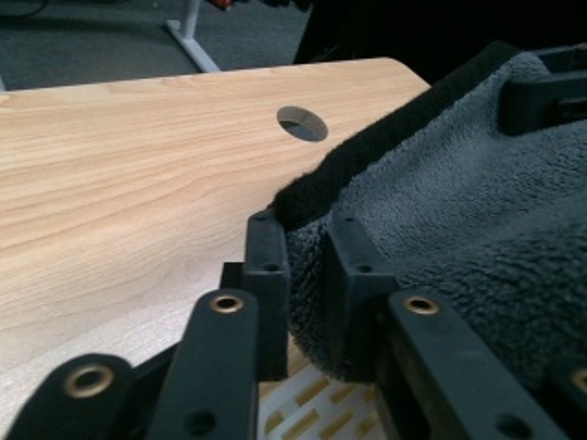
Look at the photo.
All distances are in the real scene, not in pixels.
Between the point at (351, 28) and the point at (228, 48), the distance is 67.3 centimetres.
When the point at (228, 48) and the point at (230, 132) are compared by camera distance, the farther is the point at (228, 48).
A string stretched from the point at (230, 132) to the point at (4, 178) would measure 16.0 centimetres.
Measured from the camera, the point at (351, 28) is 125.9 centimetres away.
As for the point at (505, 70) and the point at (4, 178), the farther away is the point at (4, 178).
